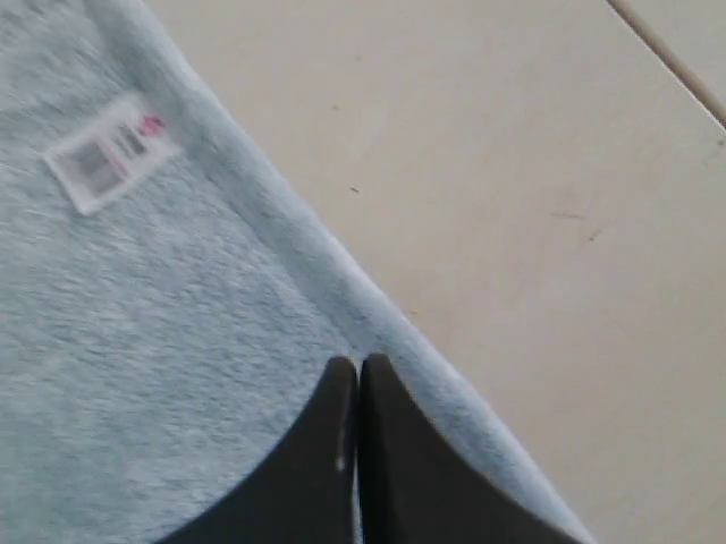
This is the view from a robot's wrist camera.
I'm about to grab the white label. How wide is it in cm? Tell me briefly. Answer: Best guess: 3.7 centimeters.
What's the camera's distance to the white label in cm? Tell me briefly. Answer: 24.8 centimeters from the camera.
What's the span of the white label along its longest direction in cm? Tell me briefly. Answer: Looks like 5.2 centimeters.
